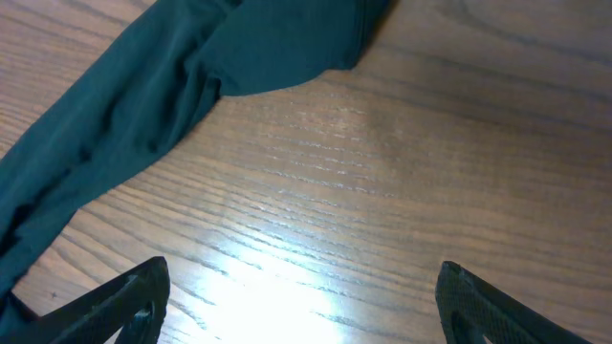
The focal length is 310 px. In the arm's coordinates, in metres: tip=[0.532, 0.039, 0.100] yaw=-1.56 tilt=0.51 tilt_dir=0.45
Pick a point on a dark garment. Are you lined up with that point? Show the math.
Dark garment: pixel (205, 49)
Spot straight below the gripper: (341, 229)
Gap right in the image: about -0.094 m
Gap up in the image: about 0.120 m
Image right, in the arm's axes = (cos(yaw), sin(yaw)) = (cos(-1.56), sin(-1.56)) = (0.011, -1.000)
Image up, in the arm's axes = (-sin(yaw), cos(yaw)) = (1.000, 0.011)
Move = gap right * image right + gap up * image up = -0.094 * (0.011, -1.000) + 0.120 * (1.000, 0.011) = (0.119, 0.095) m
New position = tip + move = (0.532, 0.039) + (0.119, 0.095) = (0.651, 0.134) m
Length of the move = sqrt(0.119^2 + 0.095^2) = 0.152 m
Lined up (within 0.02 m)? 0.152 >= 0.02, so no
